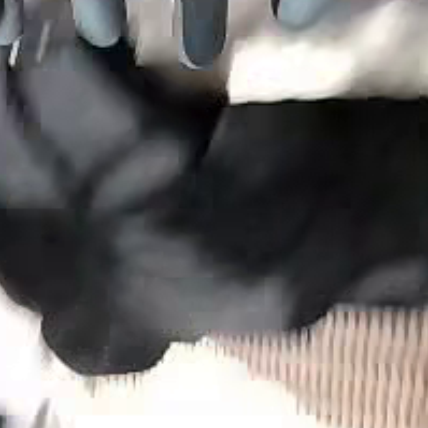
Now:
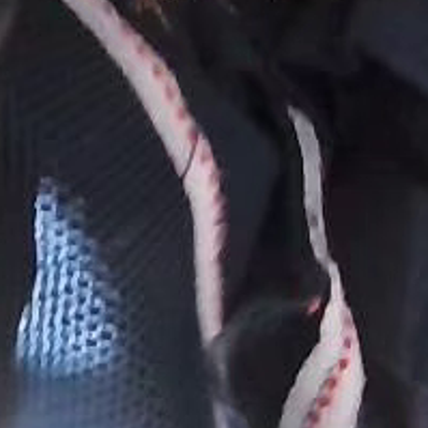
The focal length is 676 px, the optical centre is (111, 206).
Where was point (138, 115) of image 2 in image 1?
moved
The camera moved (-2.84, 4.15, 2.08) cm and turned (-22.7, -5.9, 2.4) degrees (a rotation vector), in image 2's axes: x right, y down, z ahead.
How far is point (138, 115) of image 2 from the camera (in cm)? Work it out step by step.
In image 1: it moved, so can't triangulate
Depth by eye ≈ 7.6 cm
